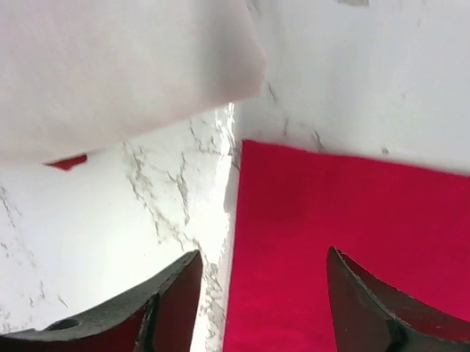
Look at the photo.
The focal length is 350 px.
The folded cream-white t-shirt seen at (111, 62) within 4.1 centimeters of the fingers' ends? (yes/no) no
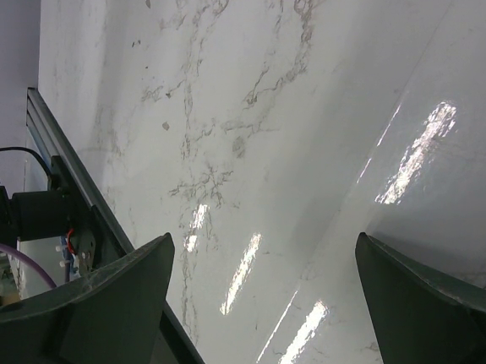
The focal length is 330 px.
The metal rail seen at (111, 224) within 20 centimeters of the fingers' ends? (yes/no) no
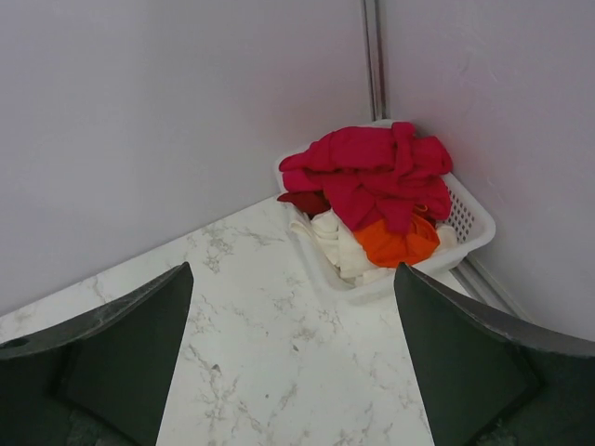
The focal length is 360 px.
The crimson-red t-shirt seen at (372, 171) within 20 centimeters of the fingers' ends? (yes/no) no
